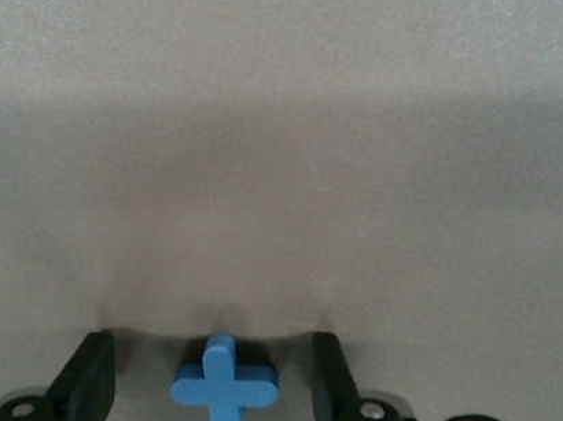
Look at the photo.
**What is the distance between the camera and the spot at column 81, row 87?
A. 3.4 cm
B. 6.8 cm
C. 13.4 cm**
C

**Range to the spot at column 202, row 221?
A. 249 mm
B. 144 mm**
B

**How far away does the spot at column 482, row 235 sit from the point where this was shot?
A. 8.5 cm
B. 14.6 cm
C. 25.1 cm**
B

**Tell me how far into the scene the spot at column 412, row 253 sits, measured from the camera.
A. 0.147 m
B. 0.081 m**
A

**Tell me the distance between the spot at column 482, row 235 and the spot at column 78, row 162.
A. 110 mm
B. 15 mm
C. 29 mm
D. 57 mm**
A

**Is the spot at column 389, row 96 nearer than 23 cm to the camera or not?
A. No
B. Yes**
B

